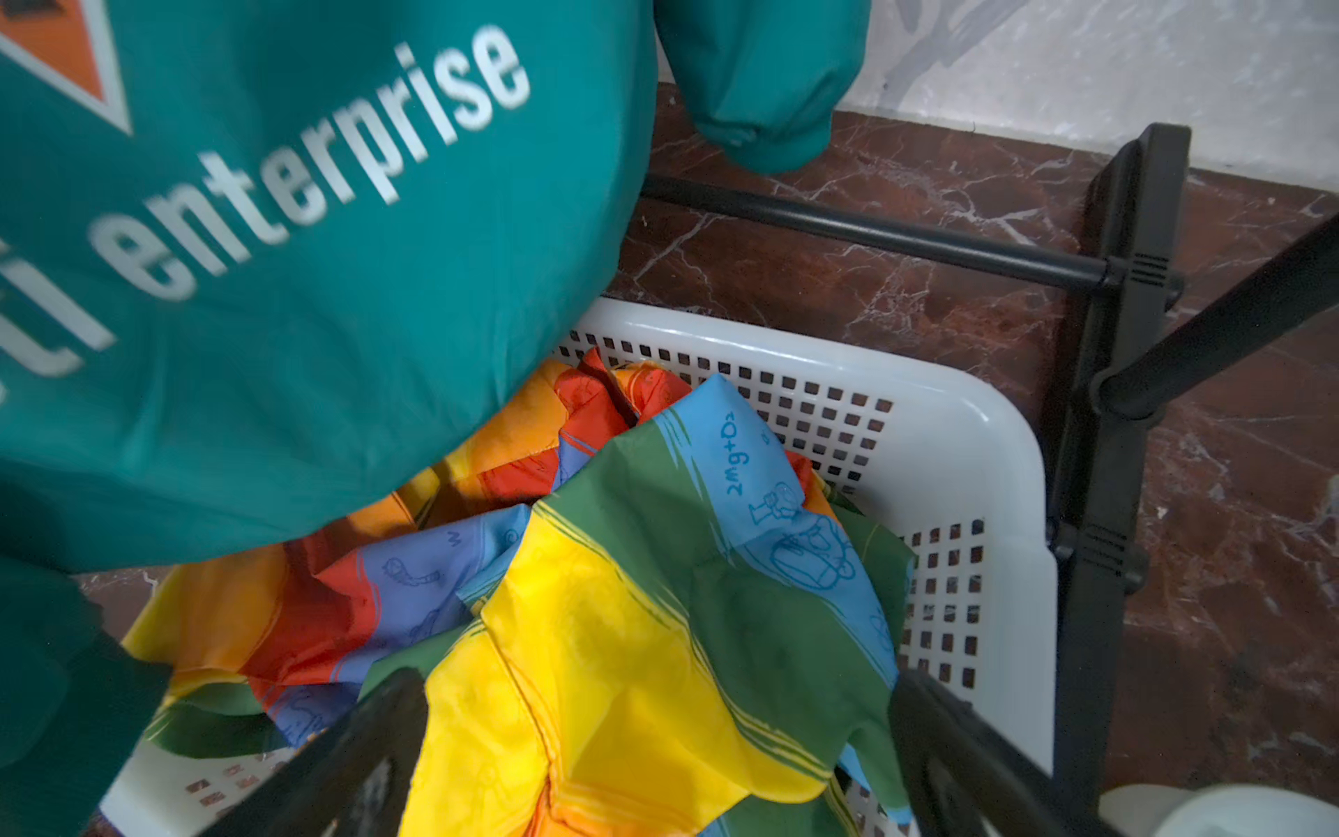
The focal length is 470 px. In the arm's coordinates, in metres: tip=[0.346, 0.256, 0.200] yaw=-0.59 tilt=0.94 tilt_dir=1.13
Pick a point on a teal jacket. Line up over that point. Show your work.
Teal jacket: pixel (318, 201)
Spot straight below the gripper: (691, 684)
Gap right in the picture ≈ -0.109 m
Gap up in the picture ≈ 0.130 m
Picture right, in the arm's axes = (cos(yaw), sin(yaw)) = (cos(-0.59), sin(-0.59)) = (0.831, -0.556)
Picture up, in the arm's axes = (-sin(yaw), cos(yaw)) = (0.556, 0.831)
Move = gap right · picture right + gap up · picture up = -0.109 · (0.831, -0.556) + 0.130 · (0.556, 0.831) = (-0.018, 0.169) m
Target = tip + move = (0.346, 0.256) + (-0.018, 0.169) = (0.328, 0.425) m
Distance to move = √((-0.018)² + 0.169²) = 0.170 m
Lined up already (within 0.02 m)? 0.170 ≥ 0.02, so no
